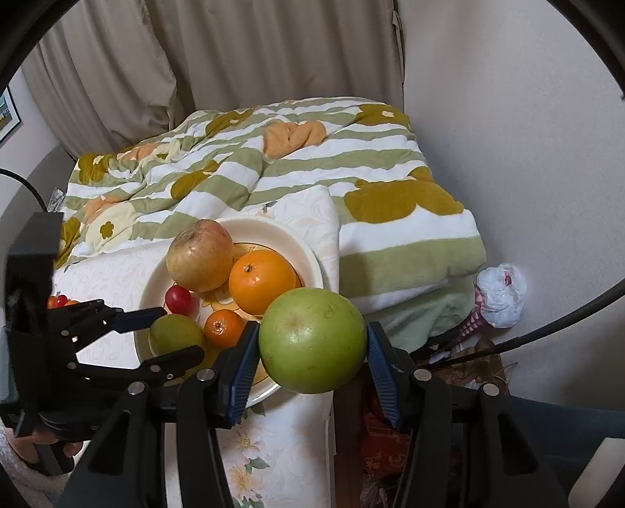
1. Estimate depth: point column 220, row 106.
1113 mm
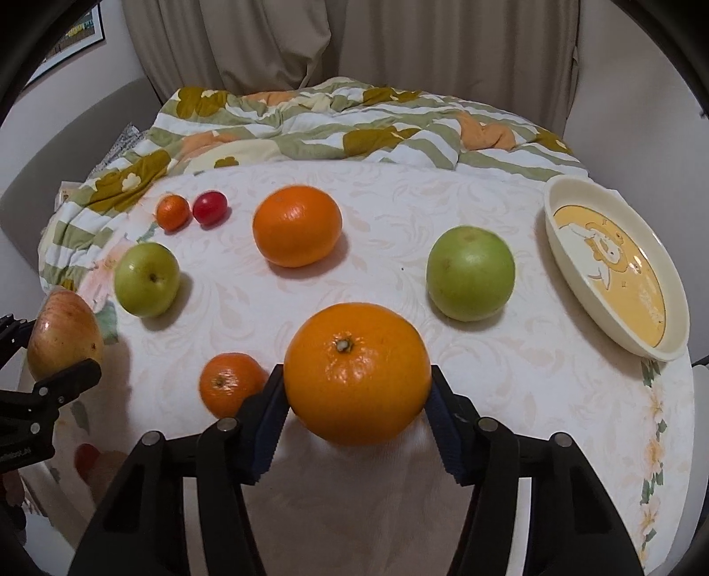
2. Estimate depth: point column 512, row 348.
141 mm
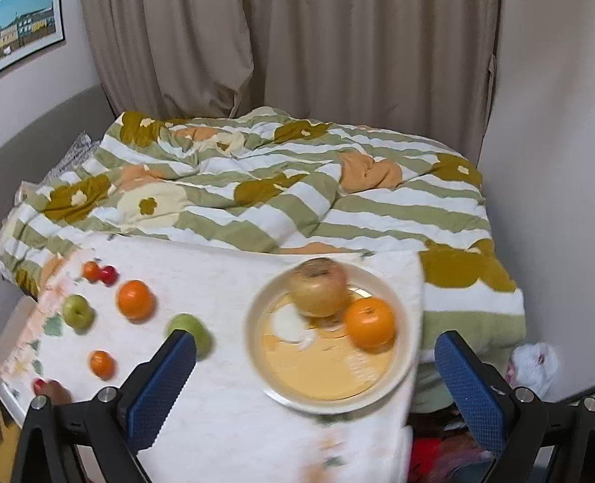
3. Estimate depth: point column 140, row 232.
784 mm
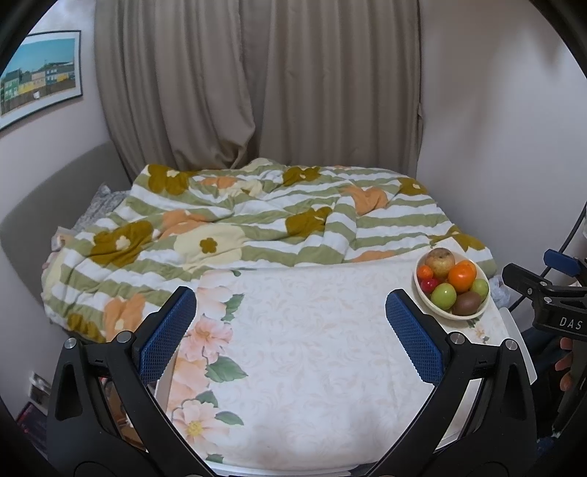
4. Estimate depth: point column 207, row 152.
1306 mm
